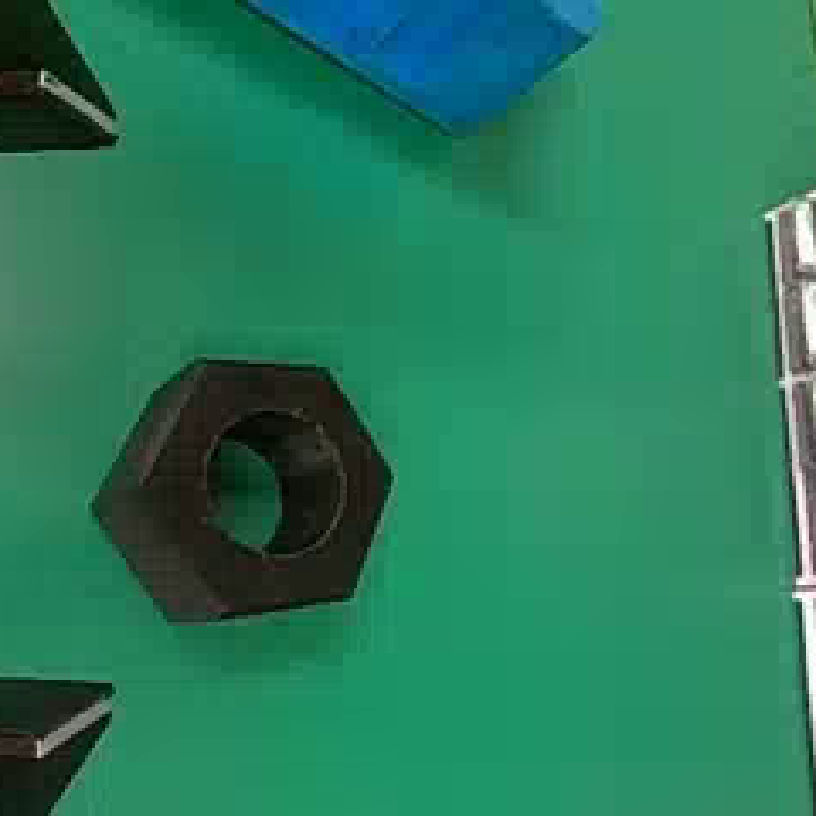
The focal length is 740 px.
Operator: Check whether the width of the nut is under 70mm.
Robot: No.
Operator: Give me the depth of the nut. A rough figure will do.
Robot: 256mm.
